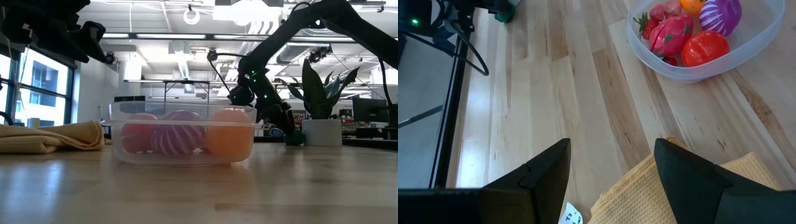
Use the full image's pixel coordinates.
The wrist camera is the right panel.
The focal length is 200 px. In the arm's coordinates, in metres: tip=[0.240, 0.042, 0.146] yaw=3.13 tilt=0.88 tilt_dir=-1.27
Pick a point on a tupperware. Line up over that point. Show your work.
Tupperware: pixel (765, 37)
Where the gripper would land: (649, 181)
Gap right in the image ≈ 0.152 m
Gap up in the image ≈ 0.155 m
Image right, in the arm's axes = (cos(yaw), sin(yaw)) = (cos(3.13), sin(3.13)) = (-1.000, 0.012)
Image up, in the arm's axes = (-sin(yaw), cos(yaw)) = (-0.012, -1.000)
Move = gap right × image right + gap up × image up = 0.152 × (-1.000, 0.012) + 0.155 × (-0.012, -1.000) = (-0.154, -0.153) m
New position = tip + move = (0.240, 0.042) + (-0.154, -0.153) = (0.086, -0.111) m
Length of the move = √((-0.154)² + (-0.153)²) = 0.217 m
Lined up before the move (within 0.02 m)? 0.217 ≥ 0.02, so no
